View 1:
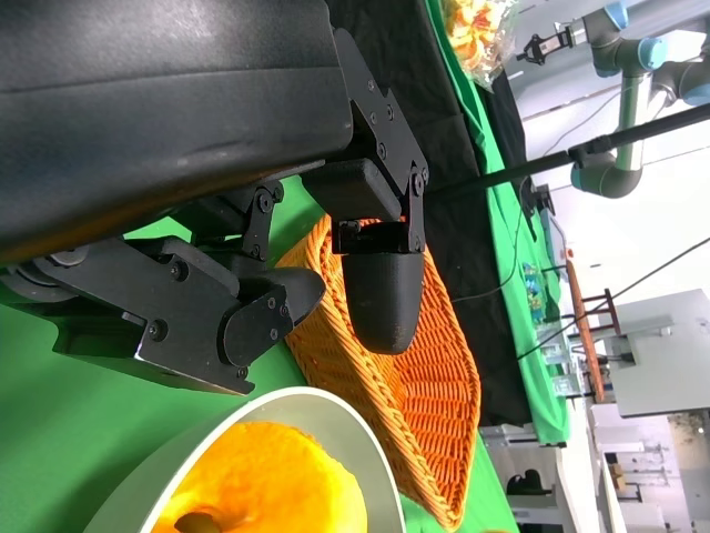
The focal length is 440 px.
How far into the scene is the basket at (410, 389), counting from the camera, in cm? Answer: 50.4 centimetres.
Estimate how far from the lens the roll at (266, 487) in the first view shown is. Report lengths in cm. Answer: 20.9 centimetres.
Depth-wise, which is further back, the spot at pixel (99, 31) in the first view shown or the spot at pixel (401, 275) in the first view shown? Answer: The spot at pixel (401, 275) in the first view shown.
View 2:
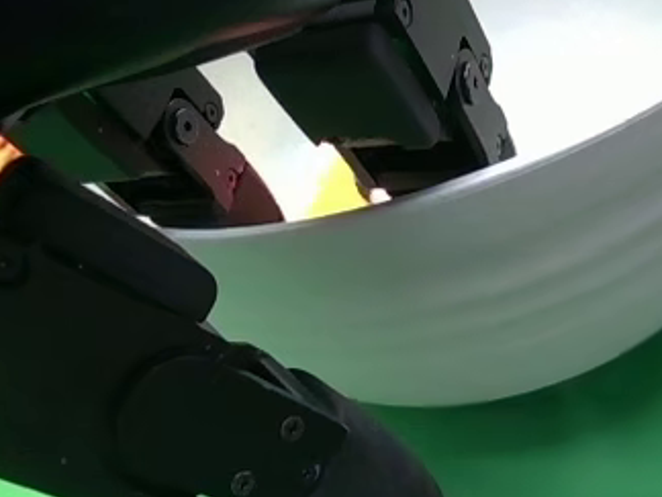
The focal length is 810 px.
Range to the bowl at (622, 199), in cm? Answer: 12.3 centimetres.
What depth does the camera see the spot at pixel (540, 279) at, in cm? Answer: 13.1 centimetres.
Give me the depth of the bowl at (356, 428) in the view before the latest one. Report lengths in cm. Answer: 27.9 centimetres.
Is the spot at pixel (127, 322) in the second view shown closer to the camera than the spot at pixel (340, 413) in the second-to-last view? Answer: Yes.
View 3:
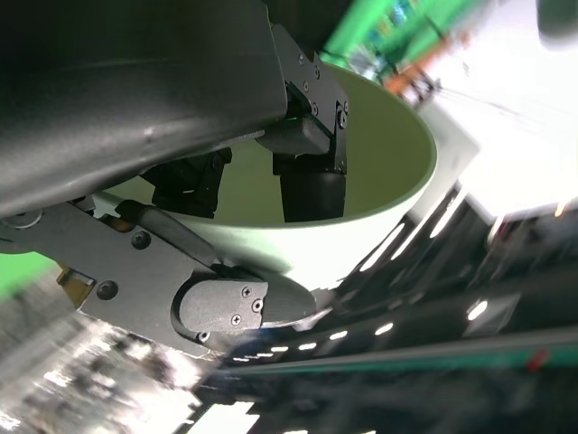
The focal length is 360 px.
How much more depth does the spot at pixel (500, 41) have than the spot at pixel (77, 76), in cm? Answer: 134.9 centimetres.
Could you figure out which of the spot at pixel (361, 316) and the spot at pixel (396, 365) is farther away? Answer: The spot at pixel (361, 316).
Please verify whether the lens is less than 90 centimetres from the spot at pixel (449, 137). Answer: No.
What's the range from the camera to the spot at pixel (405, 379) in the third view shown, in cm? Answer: 494.9 centimetres.
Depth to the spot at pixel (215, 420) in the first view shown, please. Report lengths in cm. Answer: 19.9 centimetres.
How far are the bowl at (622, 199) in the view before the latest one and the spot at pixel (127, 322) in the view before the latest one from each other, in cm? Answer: 8.1 centimetres.
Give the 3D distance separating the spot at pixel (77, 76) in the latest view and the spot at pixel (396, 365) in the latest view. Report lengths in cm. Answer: 564.5 centimetres.
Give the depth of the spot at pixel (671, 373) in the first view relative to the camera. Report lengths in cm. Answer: 127.7 centimetres.
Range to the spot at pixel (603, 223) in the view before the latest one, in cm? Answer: 12.4 centimetres.
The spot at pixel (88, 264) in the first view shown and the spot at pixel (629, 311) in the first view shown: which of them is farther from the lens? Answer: The spot at pixel (629, 311) in the first view shown.
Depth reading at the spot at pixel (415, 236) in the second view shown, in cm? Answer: 11.1 centimetres.
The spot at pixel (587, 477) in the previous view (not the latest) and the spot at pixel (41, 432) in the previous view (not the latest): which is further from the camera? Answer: The spot at pixel (587, 477) in the previous view (not the latest).
